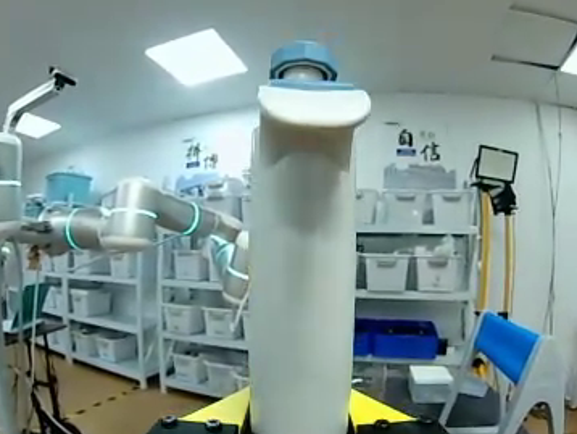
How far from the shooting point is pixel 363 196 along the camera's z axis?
216.3 centimetres

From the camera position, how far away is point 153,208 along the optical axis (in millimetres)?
829

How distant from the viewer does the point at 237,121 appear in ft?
10.516

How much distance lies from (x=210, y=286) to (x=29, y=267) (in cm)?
255.2

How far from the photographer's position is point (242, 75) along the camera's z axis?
270.1 centimetres

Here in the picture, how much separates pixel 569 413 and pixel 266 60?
3.656 m

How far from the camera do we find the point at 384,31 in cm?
199.7

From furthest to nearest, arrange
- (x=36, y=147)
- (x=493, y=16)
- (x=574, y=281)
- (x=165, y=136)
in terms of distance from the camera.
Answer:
(x=36, y=147) → (x=165, y=136) → (x=574, y=281) → (x=493, y=16)

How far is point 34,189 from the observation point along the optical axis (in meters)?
4.220

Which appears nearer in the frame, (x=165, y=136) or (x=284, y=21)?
(x=284, y=21)

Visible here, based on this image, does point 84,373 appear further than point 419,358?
Yes

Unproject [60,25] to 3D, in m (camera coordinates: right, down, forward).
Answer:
(-1.575, -1.414, 1.698)

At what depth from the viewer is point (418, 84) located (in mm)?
2597

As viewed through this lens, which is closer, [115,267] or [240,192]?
[240,192]

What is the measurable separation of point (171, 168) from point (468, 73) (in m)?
2.883

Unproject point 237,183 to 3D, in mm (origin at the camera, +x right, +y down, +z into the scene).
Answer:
(-380, -259, 2540)

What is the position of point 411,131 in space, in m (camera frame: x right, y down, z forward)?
(1.023, -0.746, 2.688)

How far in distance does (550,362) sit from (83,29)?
2.804 meters

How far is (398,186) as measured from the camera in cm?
264.1

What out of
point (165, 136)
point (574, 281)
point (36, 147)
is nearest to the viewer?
point (574, 281)

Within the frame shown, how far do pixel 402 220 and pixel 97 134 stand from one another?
370.0 centimetres

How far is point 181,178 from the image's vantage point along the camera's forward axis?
326.8cm

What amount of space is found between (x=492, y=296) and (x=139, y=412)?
281.6cm
